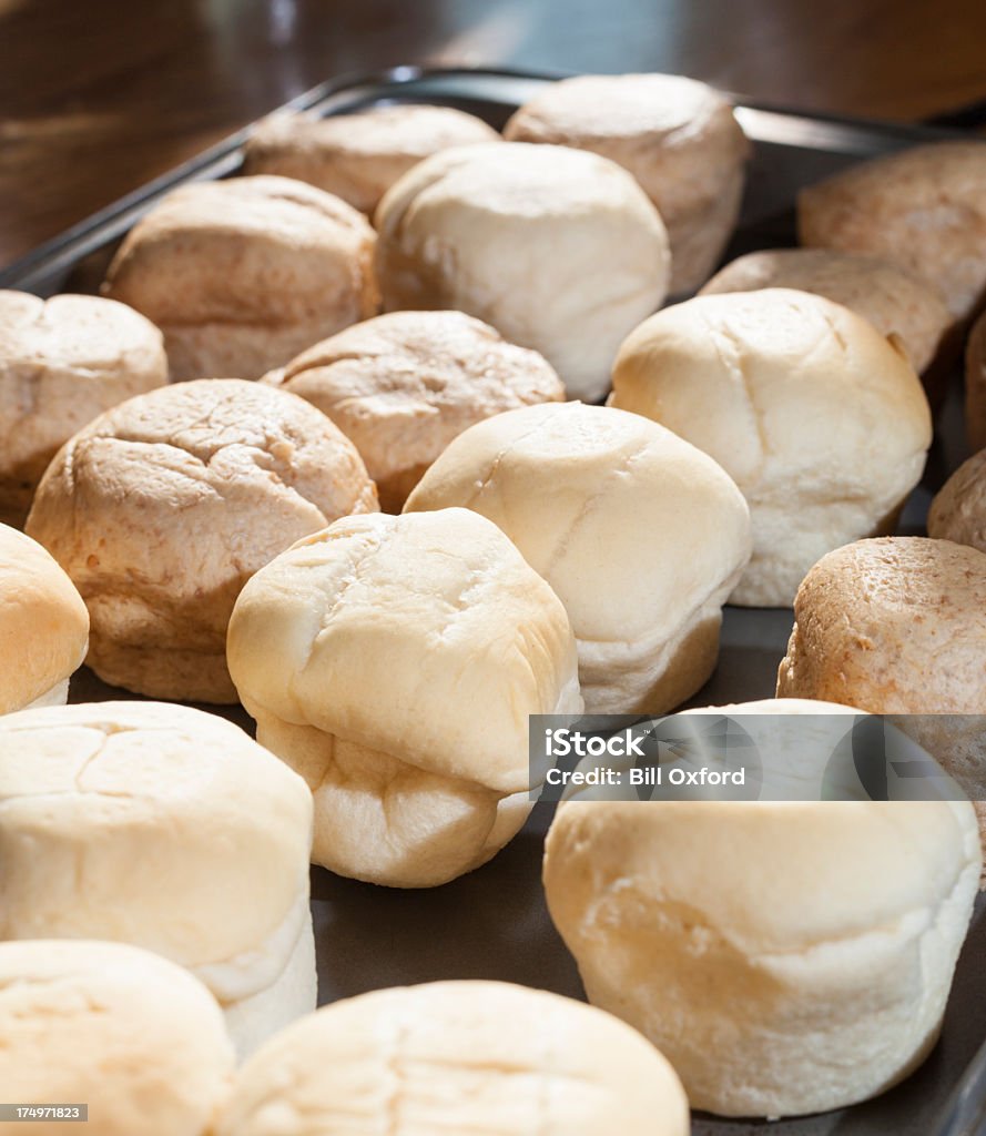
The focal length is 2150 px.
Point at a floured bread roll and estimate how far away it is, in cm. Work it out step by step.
Pixel: (406, 687)
Endpoints: (378, 516), (433, 884)
Apparent size = √((433 − 378)² + (884 − 516)²) = 372 px
Physical size ≈ 7.0 cm
Depth = focal length × physical size ÷ apparent size = 2150 × 7.0 ÷ 372 = 40.5 cm
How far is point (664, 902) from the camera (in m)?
0.351
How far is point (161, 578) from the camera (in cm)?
45.6
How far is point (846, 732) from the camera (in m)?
0.377
